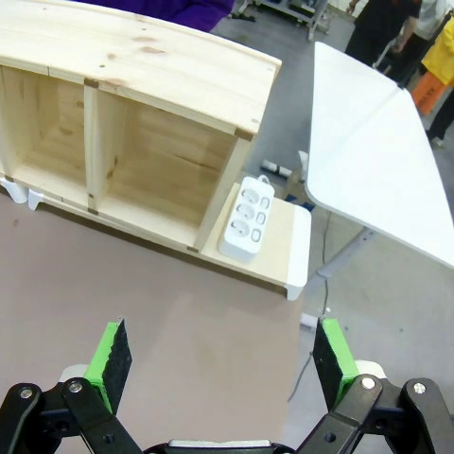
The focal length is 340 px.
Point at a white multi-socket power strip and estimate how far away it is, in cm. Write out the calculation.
Pixel: (241, 240)
Endpoints: (232, 211), (266, 224)
Apparent span = sqrt((266 - 232)^2 + (224 - 211)^2) = 36 px
True span ≈ 6.9 cm
Distance = focal length * true span / apparent span = 340 * 6.9 / 36 = 65.2 cm
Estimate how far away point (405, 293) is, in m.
1.989
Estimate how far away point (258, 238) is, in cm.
61.6
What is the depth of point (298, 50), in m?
3.807
